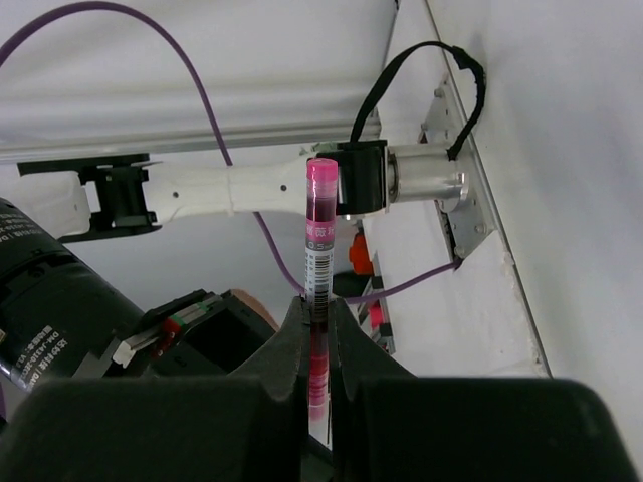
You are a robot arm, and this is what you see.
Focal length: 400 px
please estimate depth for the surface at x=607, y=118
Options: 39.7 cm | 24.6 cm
24.6 cm
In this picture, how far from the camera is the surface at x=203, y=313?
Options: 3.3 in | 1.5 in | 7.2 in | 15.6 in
7.2 in
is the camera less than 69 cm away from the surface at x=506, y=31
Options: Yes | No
Yes
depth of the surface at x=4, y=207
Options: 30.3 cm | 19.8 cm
19.8 cm
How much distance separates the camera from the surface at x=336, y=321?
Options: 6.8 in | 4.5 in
4.5 in
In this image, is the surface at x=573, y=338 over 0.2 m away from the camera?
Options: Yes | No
Yes
